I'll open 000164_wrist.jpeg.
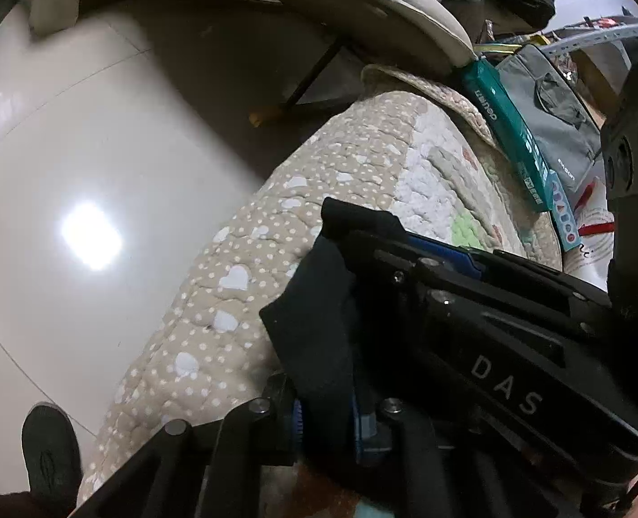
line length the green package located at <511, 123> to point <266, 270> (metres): 0.488
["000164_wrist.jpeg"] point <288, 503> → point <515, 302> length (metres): 0.131
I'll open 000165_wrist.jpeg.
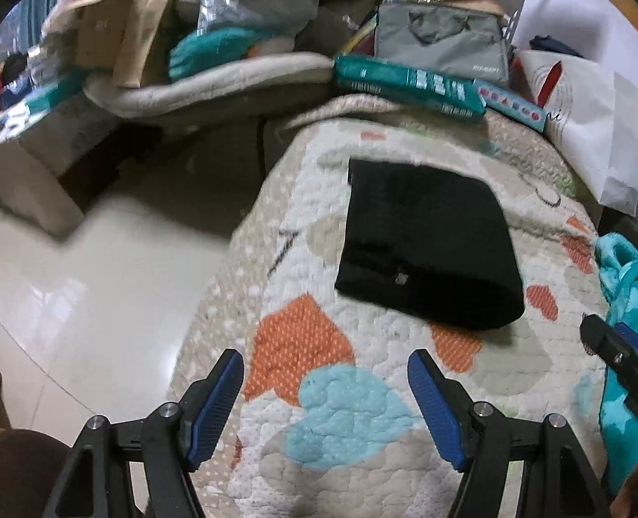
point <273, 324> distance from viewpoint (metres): 0.229
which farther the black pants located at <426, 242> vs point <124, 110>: point <124, 110>
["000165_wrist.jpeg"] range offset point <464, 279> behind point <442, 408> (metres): 0.123
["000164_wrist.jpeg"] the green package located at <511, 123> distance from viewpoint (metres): 0.359
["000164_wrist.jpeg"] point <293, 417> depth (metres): 0.073
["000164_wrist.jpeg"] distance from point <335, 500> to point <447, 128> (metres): 0.421
